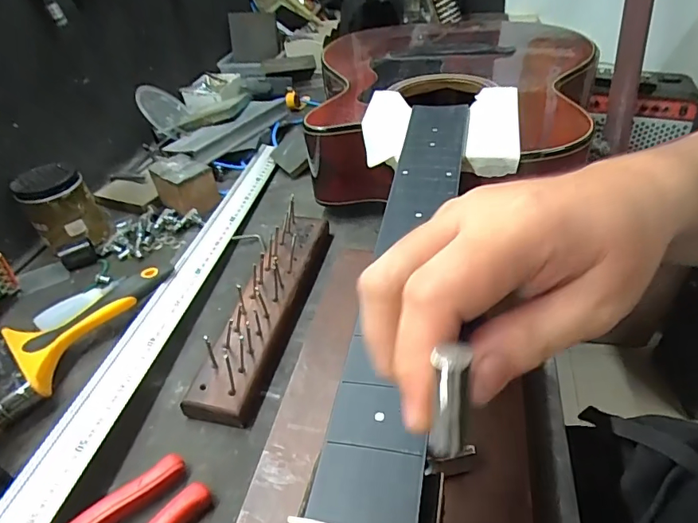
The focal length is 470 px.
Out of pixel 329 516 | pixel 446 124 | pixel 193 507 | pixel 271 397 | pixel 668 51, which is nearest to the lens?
pixel 329 516

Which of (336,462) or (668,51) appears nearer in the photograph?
(336,462)

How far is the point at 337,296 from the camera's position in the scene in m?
0.45

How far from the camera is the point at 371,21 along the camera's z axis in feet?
2.95

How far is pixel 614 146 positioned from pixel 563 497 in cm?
102.5

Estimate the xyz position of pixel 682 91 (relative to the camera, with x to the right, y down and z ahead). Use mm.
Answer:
(757, -387, 1063)

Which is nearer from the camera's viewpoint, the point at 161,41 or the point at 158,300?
the point at 158,300

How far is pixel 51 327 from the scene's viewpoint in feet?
1.46

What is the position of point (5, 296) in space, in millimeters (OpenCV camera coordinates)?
(-364, 38, 512)

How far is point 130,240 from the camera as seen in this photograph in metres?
0.57

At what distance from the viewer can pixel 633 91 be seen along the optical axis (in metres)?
1.06

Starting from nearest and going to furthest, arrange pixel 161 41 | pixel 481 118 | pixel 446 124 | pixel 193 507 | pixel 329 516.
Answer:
1. pixel 329 516
2. pixel 193 507
3. pixel 446 124
4. pixel 481 118
5. pixel 161 41

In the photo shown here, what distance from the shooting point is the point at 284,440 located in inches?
12.75

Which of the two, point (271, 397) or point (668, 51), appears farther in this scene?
point (668, 51)

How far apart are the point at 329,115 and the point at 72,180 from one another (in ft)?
1.00

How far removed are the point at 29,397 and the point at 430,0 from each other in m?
1.17

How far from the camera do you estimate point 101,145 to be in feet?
2.30

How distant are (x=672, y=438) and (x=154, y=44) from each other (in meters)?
0.89

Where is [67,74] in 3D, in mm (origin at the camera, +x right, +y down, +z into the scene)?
(-379, -252, 651)

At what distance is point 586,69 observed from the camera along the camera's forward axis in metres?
0.58

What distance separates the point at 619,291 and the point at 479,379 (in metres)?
0.07

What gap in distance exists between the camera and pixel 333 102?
0.55 metres

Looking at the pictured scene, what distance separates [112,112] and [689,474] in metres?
0.82
